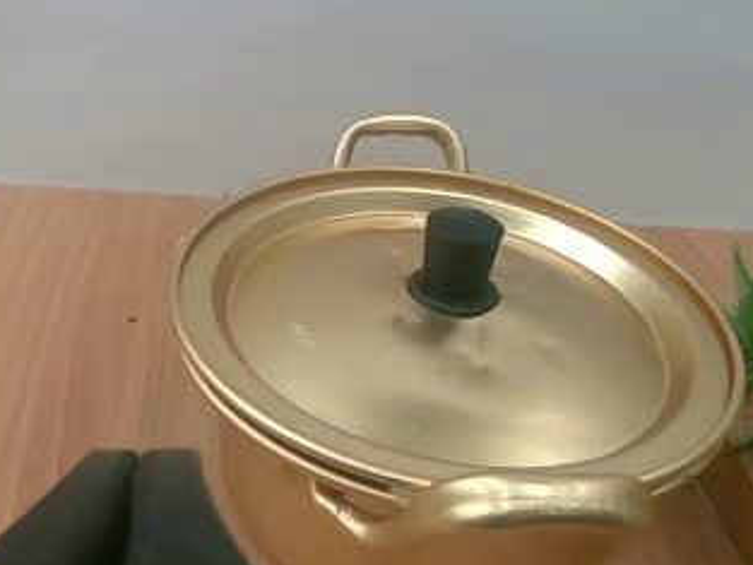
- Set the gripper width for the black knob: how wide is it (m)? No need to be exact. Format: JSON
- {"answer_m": 0.02}
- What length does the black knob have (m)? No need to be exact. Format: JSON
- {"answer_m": 0.03}
